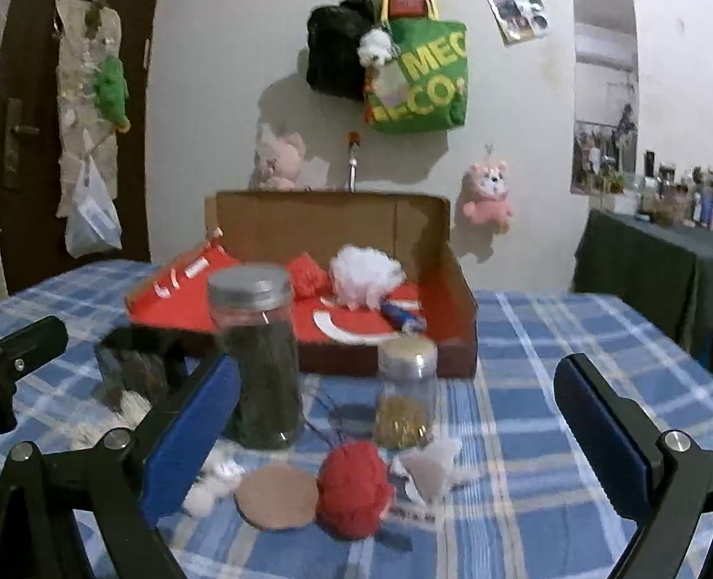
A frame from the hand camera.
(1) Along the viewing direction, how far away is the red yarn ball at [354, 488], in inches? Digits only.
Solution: 8.0
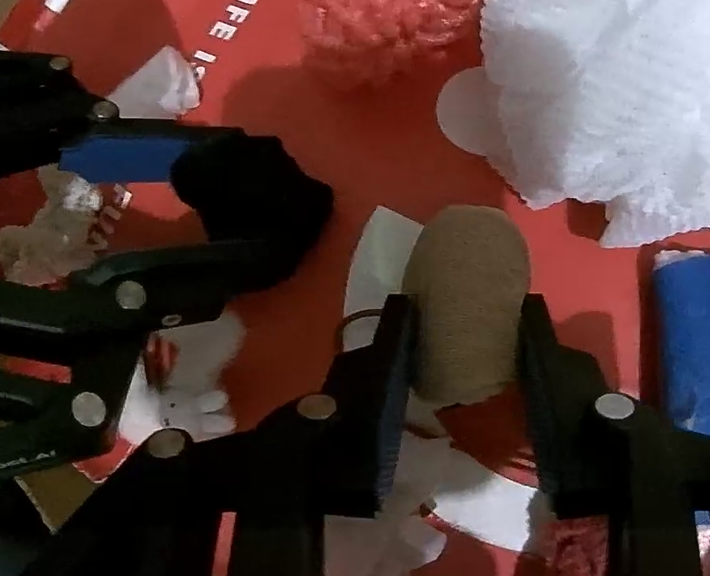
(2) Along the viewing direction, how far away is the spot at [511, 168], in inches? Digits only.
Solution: 5.2
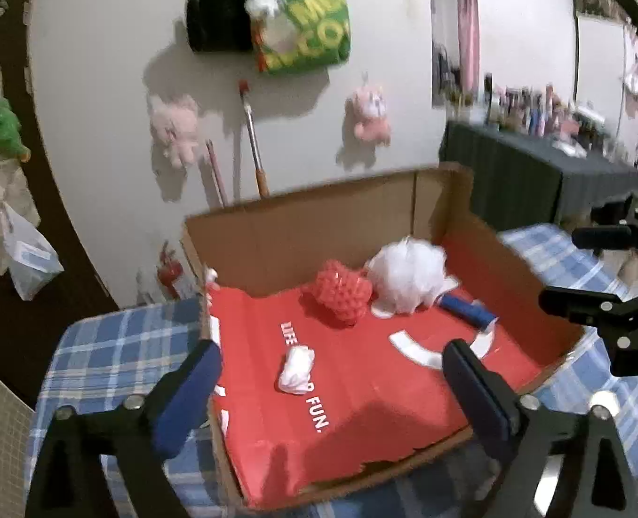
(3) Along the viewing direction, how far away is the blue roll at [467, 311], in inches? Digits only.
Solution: 12.3
